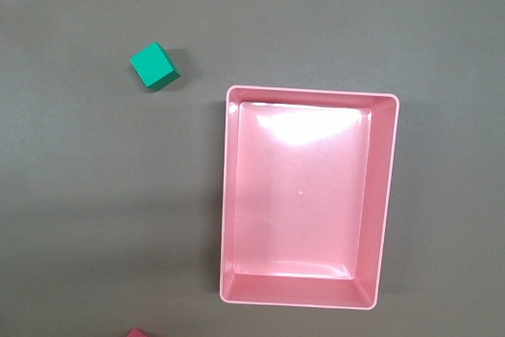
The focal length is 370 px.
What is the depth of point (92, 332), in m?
0.695
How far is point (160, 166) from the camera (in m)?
0.633
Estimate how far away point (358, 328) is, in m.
0.686
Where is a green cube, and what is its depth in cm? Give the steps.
Position in the image: (153, 64)
Opposite edges: (140, 76), (168, 58)
Span in the image = √((168 - 140)² + (76 - 58)²) = 33 px
Actual span ≈ 5.1 cm
Depth = focal length · actual span / span in the image = 370 · 5.1 / 33 = 57.2 cm
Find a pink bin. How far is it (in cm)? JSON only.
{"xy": [308, 153], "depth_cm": 62.4}
